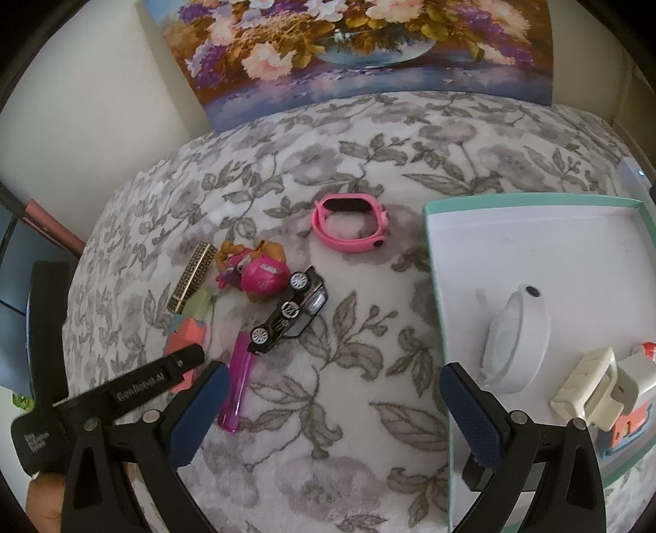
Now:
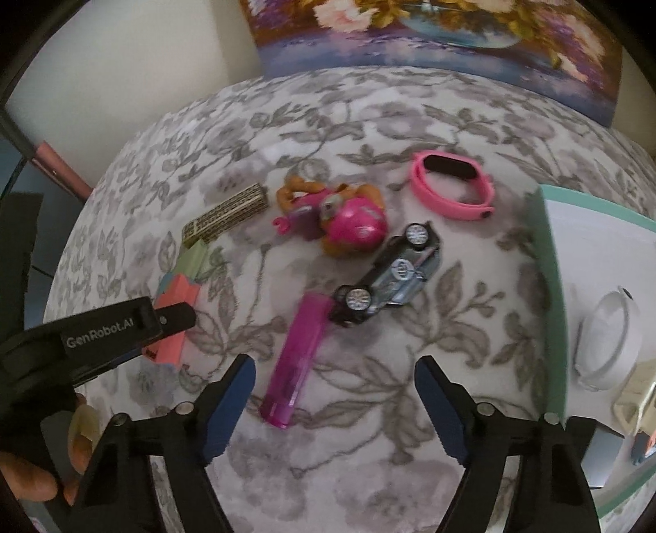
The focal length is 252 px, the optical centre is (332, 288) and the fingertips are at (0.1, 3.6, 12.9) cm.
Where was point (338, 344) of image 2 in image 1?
[265, 367]
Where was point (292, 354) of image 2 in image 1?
[233, 377]
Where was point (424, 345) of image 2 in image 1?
[325, 364]
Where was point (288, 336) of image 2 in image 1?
[230, 365]
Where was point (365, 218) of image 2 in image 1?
[263, 273]
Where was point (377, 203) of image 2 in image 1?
[278, 257]
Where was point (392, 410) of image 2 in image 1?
[306, 415]
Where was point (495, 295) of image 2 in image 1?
[387, 315]
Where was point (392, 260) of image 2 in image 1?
[283, 302]
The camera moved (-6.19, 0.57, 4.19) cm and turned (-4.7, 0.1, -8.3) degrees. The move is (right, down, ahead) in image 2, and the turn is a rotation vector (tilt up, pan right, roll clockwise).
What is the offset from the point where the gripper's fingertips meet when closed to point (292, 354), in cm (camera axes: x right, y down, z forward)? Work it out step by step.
In image 1: (233, 377)
Lens distortion: too large to triangulate
Estimated depth ≈ 13.5 cm
Right of the camera = (x - centre x) · depth / focal length = (292 - 332) · 13.5 / 252 = -2.1 cm
Down from the camera = (y - centre y) · depth / focal length = (354 - 288) · 13.5 / 252 = 3.5 cm
From the fingertips = (right, down, depth) - fingertips = (-2.1, 3.5, 13.5) - (0.1, 3.6, 12.9) = (-2.2, -0.1, 0.6) cm
Between the fingers? maybe
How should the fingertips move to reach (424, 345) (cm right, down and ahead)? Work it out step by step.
In image 1: (325, 364)
Lens distortion: small
Corrected for the turn = (325, 364) rotated by (4.7, -0.1, 8.3) degrees = (316, 340)
Parallax in x = 316 - 424 = -108 px
Pixels from centre = 316 - 332 = -16 px
Depth = (focal length · move right - pixels from centre · move ahead) / parallax = (252 · (-6.19) - (-16) · 4.19) / (-108) = (-1559.88 - (-67.04)) / (-108) = -1492.84 / (-108) = 13.8 cm
Right of the camera ≈ 5.3 cm
Down from the camera ≈ 3.3 cm
From the fingertips = (right, down, depth) - fingertips = (5.3, 3.3, 13.8) - (0.1, 3.6, 12.9) = (5.2, -0.3, 0.9) cm
Between the fingers? no
